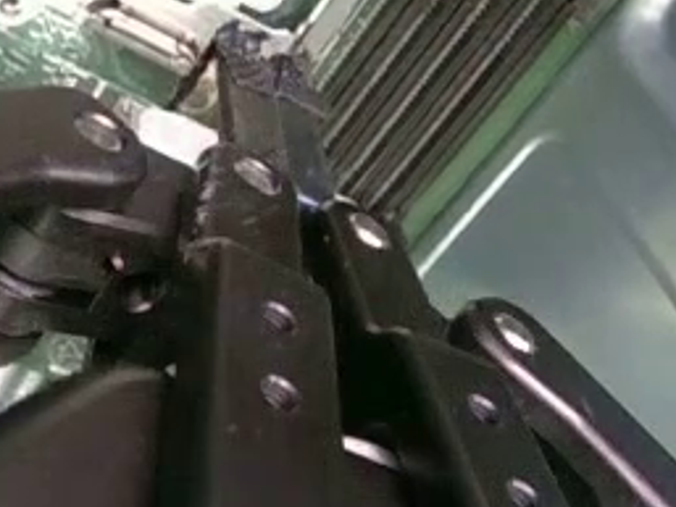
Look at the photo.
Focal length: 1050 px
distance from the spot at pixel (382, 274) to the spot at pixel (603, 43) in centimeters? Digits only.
14.2
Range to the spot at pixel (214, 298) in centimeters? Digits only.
9.1
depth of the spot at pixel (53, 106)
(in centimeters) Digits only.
11.0
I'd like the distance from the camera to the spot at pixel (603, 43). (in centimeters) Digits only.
24.6
